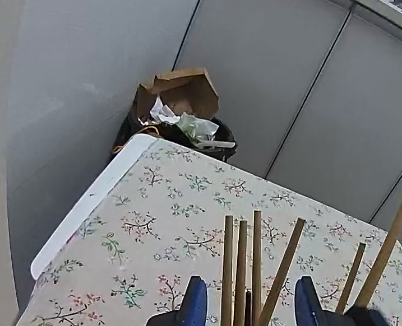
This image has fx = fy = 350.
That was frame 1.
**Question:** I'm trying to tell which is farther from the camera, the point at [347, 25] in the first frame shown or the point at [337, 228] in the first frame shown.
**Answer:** The farther one is the point at [347, 25] in the first frame shown.

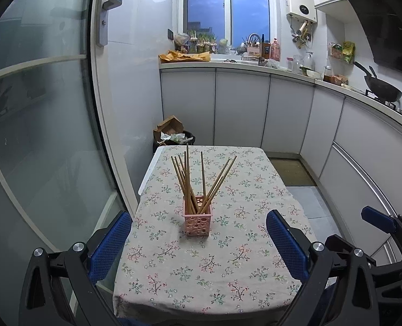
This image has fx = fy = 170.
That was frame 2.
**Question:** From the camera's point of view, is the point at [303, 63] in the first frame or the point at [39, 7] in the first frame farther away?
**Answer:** The point at [303, 63] in the first frame, it's more distant.

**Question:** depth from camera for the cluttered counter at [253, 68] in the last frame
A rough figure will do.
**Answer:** The depth is 100 cm.

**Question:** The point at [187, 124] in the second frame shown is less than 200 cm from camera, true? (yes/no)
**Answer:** Yes.

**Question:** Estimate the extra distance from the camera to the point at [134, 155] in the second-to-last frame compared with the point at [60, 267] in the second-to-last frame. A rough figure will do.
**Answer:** By about 25 cm.

